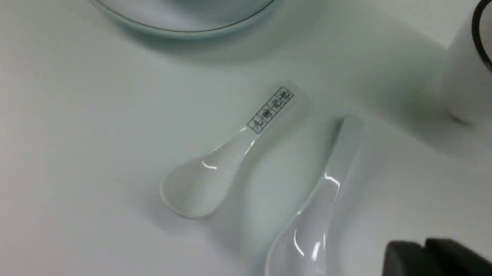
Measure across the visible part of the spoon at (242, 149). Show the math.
True size ≈ 12.6 cm
Edges: (171, 209), (306, 97)
Size in pixels = √((306 - 171)² + (209 - 97)²) = 175 px
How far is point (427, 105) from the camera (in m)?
0.369
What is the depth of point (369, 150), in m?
0.351
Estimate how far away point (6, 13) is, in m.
0.356
